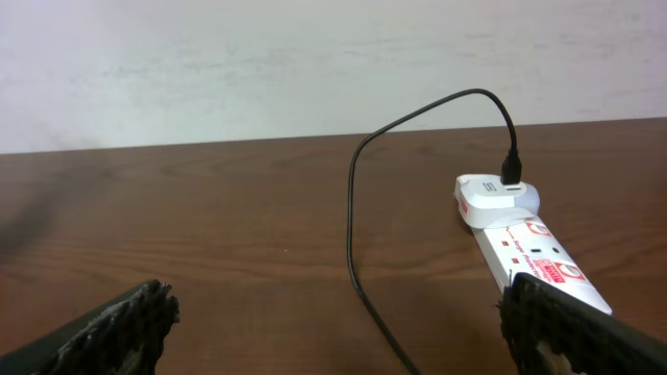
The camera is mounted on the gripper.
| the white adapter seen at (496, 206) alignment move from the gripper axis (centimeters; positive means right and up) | 15.6, -7.9 |
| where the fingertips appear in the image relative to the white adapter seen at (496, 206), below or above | below |
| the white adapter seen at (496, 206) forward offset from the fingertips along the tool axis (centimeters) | 21.1 |
